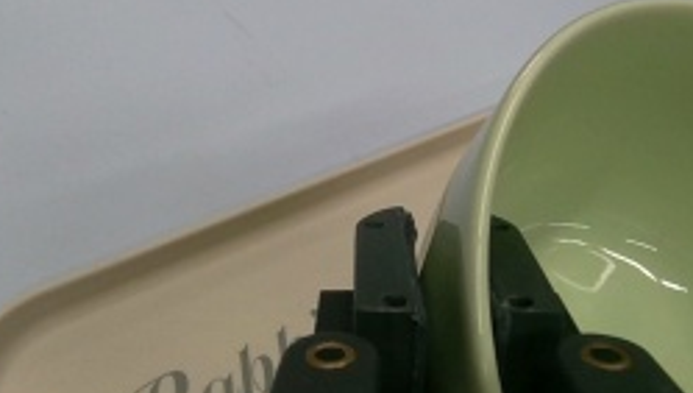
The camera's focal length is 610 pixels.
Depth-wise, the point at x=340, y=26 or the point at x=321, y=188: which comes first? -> The point at x=321, y=188.
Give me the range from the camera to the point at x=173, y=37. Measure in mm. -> About 266 mm.
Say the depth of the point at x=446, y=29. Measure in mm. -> About 313 mm.
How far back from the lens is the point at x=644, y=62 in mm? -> About 109 mm.
